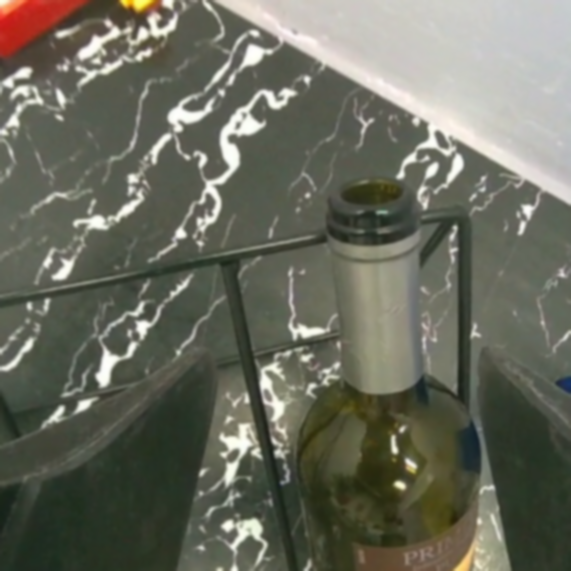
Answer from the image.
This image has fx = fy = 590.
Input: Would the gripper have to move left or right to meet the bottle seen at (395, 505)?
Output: right
